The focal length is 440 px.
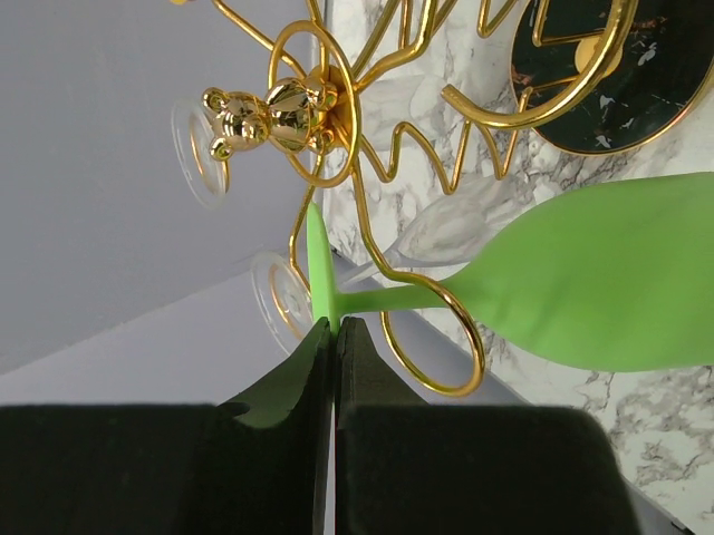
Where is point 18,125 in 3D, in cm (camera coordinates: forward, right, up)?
(45.4, -36.0, 15.5)

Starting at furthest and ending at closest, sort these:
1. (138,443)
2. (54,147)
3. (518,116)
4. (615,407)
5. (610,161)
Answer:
(54,147)
(615,407)
(610,161)
(518,116)
(138,443)

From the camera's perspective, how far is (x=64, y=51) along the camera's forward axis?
44.8 centimetres

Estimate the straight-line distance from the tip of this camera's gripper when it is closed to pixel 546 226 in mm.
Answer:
84

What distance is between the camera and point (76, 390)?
0.56m

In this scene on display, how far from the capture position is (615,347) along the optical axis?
0.15m

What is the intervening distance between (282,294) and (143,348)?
18.29 inches

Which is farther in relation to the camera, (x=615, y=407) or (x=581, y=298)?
(x=615, y=407)

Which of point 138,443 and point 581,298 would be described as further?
point 581,298

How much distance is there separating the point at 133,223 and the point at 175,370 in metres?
0.21

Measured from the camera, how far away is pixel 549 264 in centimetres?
15.4

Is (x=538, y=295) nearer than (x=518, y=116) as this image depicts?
No

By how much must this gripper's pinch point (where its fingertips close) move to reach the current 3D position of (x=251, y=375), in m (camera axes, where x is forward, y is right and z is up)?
(0.448, -0.143, -0.121)

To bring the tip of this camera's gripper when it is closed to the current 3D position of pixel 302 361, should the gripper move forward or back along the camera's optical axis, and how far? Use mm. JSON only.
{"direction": "back", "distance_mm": 48}

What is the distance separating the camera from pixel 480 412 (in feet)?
0.11

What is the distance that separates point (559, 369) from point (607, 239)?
0.39 meters

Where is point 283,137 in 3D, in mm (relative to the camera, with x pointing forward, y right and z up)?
(179, -32, 56)

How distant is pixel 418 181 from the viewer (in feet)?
1.82

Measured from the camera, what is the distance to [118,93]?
0.50 m

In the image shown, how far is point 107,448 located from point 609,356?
6.51 inches

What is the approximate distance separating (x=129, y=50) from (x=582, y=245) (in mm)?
531

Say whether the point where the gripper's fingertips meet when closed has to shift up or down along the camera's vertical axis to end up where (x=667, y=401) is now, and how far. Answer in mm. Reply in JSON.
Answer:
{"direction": "down", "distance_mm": 103}

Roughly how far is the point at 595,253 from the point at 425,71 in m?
0.41

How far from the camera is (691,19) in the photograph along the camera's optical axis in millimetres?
288

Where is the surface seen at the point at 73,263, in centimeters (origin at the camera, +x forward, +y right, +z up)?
(56.3, -37.4, 1.3)

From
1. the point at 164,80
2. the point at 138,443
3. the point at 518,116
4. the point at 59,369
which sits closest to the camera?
the point at 138,443

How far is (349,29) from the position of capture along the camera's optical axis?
555mm
